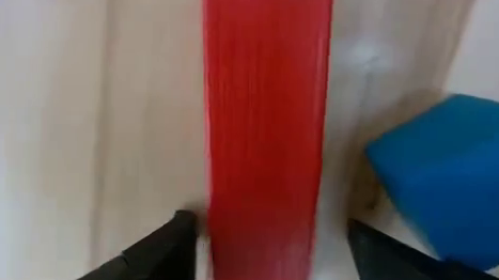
> Nudge the blue cube at x=478, y=179 a little leftward in the picture: are the red bar and the blue cube at x=478, y=179 then closer together or further apart?
closer together
> Want the blue cube at x=478, y=179 farther from the image centre? Push it from which side, left or right?
left
